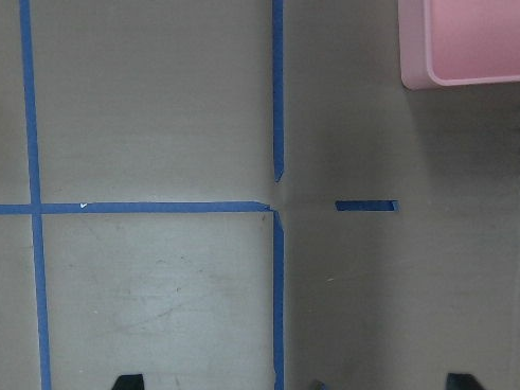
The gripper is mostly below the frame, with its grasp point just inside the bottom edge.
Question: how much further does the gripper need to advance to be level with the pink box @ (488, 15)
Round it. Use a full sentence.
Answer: The approach-axis offset between the TCP and the pink box @ (488, 15) is 33 centimeters.

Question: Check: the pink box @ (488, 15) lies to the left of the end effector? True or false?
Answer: False

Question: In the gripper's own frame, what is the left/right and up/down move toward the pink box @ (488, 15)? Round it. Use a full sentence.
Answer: The in-plane displacement from the gripper axis to the pink box @ (488, 15) amounts to 20 centimeters right and 20 centimeters up.

